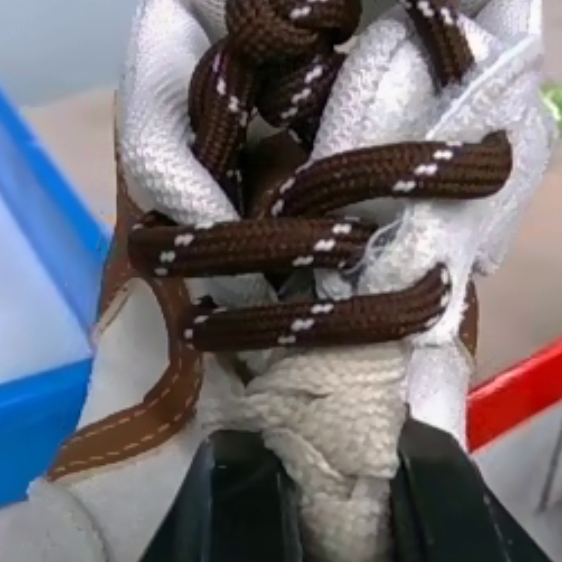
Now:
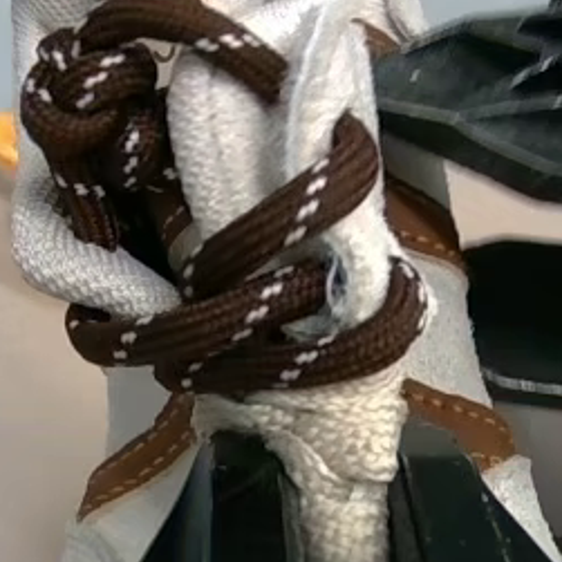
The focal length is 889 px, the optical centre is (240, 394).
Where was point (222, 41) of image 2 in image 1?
moved
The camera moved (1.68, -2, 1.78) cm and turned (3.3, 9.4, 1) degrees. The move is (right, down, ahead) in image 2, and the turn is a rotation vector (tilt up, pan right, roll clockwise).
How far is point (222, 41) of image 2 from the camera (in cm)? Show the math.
Match in image 1: it moved, so can't triangulate
Depth ≈ 7.5 cm
